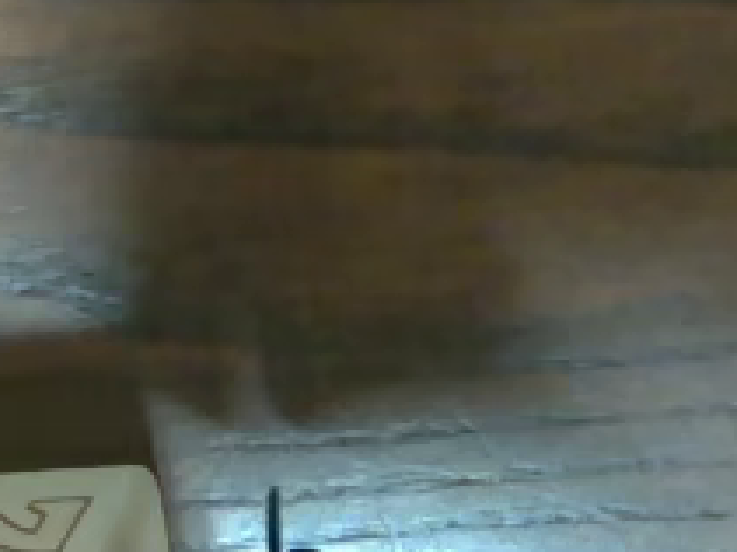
<question>What depth does the camera see the worktop at x=693, y=36 at?
A. 10.8cm B. 18.6cm C. 3.6cm D. 6.2cm</question>
<answer>A.</answer>
<question>What depth does the camera see the spot at x=309, y=414 at?
A. 11.5cm B. 47.9cm C. 23.5cm</question>
<answer>A.</answer>
<question>What depth does the camera see the spot at x=358, y=497 at?
A. 2.5cm B. 5.4cm C. 1.1cm D. 11.7cm</question>
<answer>D.</answer>
<question>What depth does the camera see the spot at x=557, y=396 at?
A. 22.7cm B. 44.7cm C. 11.5cm D. 88.3cm</question>
<answer>C.</answer>
<question>What depth does the camera see the spot at x=592, y=117 at?
A. 10.9cm B. 23.6cm</question>
<answer>A.</answer>
<question>What depth does the camera see the spot at x=665, y=82 at?
A. 21.2cm B. 10.9cm C. 5.6cm</question>
<answer>B.</answer>
